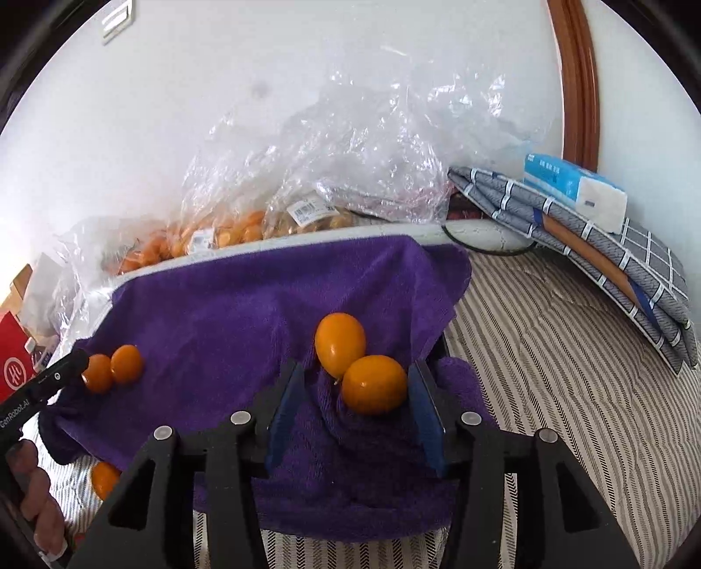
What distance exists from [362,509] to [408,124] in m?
0.284

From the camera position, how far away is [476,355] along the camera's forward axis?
0.168 metres

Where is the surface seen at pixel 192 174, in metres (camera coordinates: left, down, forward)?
(0.249, -0.188, 0.326)

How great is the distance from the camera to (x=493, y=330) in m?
0.181

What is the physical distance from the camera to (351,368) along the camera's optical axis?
0.138m

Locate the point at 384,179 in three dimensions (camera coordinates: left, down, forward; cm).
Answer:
(-3.0, -12.3, 26.1)

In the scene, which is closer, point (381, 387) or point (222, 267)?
point (381, 387)

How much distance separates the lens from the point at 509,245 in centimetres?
23.6

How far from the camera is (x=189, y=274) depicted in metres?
0.244

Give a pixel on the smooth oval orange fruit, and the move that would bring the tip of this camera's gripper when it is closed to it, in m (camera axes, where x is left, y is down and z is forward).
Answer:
(373, 384), offset (-0.008, 0.006, -0.002)

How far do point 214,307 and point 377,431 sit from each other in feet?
0.624

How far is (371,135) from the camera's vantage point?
0.867 feet

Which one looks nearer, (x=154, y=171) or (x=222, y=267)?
(x=222, y=267)

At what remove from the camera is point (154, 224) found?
1.194 feet

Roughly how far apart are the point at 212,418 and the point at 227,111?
0.392 m

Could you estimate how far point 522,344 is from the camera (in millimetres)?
167

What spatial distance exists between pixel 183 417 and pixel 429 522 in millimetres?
166
